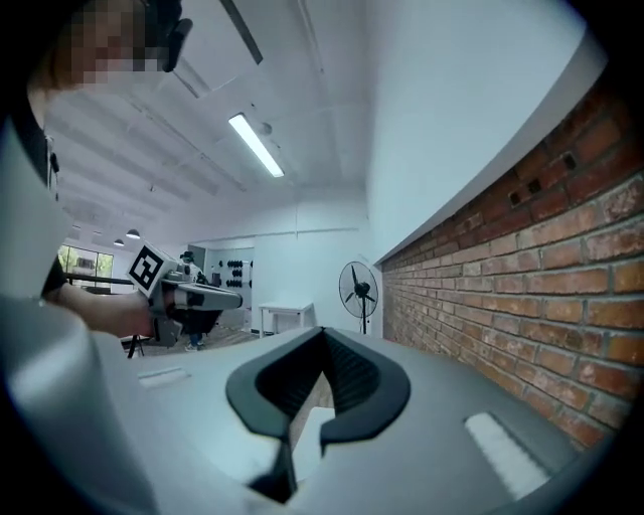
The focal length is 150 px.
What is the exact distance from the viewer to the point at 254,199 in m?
3.425

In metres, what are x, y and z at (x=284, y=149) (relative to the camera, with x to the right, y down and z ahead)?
(-0.660, -1.734, 2.178)

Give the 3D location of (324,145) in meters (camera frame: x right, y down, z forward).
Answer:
(0.005, -1.698, 2.071)

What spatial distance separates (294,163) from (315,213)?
3.445 ft

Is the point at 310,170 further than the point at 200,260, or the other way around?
the point at 200,260

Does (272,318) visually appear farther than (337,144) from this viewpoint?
Yes

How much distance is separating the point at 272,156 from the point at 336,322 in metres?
2.912

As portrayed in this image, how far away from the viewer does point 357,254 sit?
2.723m

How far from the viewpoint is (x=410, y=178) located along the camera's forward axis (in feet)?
2.317

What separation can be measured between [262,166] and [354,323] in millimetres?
3562

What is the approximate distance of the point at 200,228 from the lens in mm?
3728

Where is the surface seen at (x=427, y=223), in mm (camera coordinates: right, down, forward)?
(481, -142, 624)

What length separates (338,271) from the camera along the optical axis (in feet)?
9.038

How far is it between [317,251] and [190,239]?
161.29 inches

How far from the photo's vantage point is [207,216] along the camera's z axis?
372.3cm

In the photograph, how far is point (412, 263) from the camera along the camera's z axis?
1.112m

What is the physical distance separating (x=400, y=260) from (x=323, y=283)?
1.646 metres

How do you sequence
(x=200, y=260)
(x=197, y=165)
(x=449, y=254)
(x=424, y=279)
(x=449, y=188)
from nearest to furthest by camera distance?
(x=449, y=188) → (x=449, y=254) → (x=424, y=279) → (x=197, y=165) → (x=200, y=260)

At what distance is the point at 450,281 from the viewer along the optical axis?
1.979ft

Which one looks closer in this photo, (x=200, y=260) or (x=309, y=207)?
(x=309, y=207)

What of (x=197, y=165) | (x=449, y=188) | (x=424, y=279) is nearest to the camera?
(x=449, y=188)

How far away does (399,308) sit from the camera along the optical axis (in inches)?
55.18

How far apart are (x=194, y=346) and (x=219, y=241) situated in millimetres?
2628
